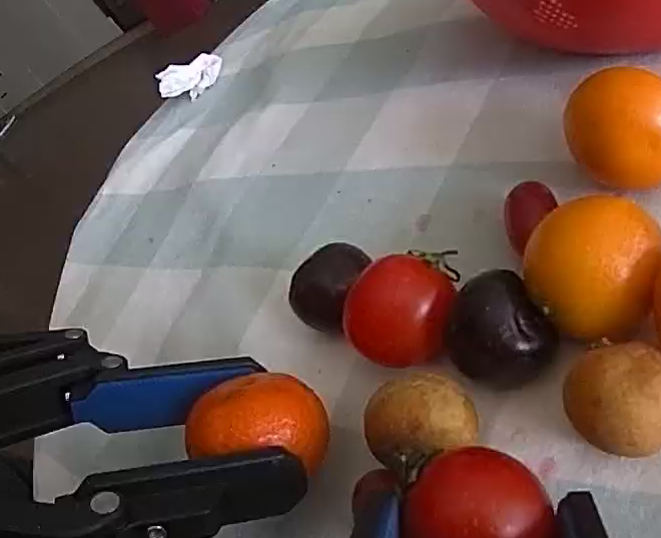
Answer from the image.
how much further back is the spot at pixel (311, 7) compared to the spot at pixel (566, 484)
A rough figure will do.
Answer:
The spot at pixel (311, 7) is farther by 0.29 metres.
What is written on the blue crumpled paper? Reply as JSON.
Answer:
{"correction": "The crumpled paper is white, not blue", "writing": "none legible"}
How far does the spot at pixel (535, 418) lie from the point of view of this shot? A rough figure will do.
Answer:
About 0.15 metres.
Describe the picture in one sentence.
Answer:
Black gripper jaws with blue pads hold an orange citrus fruit over a checkered tablecloth, where assorted round fruits and vegetables lie.
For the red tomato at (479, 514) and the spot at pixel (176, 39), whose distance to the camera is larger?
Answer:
That's the spot at pixel (176, 39).
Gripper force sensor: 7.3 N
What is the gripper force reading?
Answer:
7.3 N
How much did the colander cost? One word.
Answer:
Unknown
